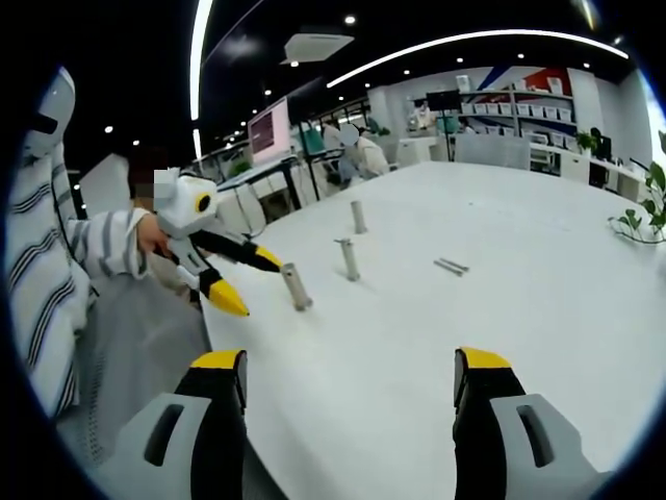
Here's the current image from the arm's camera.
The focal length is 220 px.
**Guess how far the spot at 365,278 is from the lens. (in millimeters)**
315 millimeters

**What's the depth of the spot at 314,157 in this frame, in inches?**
73.4 inches

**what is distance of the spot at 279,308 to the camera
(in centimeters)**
29.7 centimeters

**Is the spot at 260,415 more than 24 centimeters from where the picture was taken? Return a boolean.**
false

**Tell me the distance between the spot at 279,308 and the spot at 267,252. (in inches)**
3.2 inches

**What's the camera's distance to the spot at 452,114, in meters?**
3.878 meters

